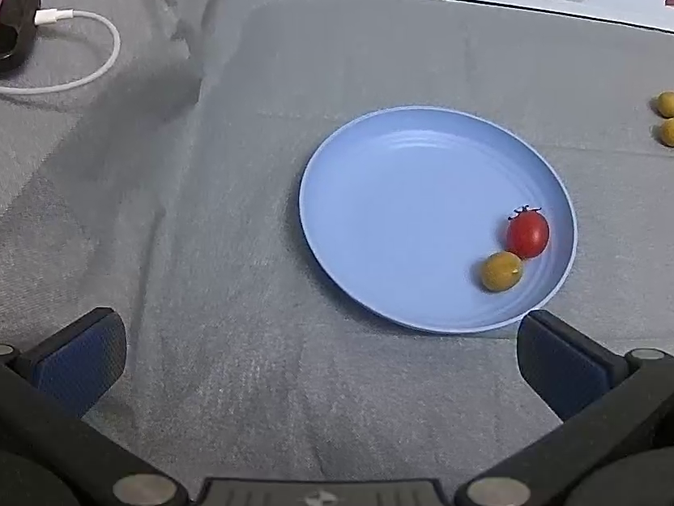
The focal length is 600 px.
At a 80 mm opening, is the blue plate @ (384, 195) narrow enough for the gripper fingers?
no
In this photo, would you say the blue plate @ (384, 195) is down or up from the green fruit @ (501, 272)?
up
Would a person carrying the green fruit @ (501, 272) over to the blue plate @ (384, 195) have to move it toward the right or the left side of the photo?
left
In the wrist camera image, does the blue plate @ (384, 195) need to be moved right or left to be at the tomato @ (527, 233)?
right
